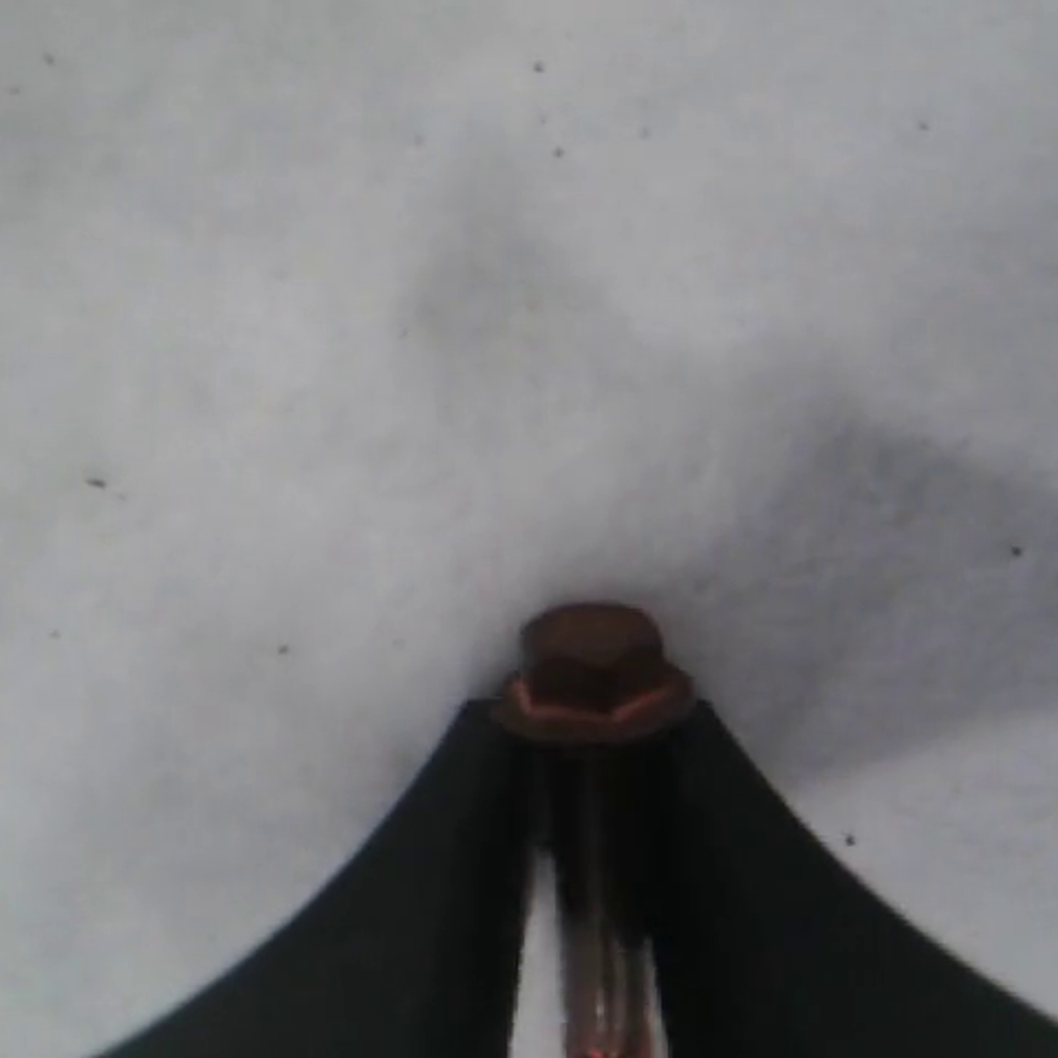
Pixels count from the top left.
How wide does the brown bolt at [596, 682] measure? approx. 1.7 centimeters
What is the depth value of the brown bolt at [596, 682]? approx. 10.2 centimeters
